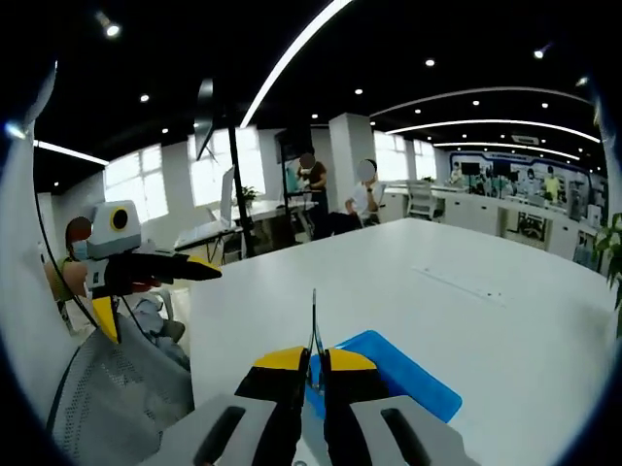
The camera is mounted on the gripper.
distance from camera to the point at [326, 118] in centimetres? Number only.
405
Depth difference? the point at [291, 211] vs. the point at [271, 254]. In centimetres, please. Number only.
148
Can you measure the point at [271, 254] to the point at [291, 211] in centimetres? Number only.
155
Along the camera's optical axis, how much farther is the point at [472, 174] than the point at [336, 275] in centimetres? Number only.
309
How much distance separates the camera from the point at [419, 102] in centimetres? Number only.
283
Camera-to-point at [264, 232] range in centimetres? Number only.
295
Find the distance between the point at [419, 102] and the point at [336, 275]. In centimetres, please. Number only.
422
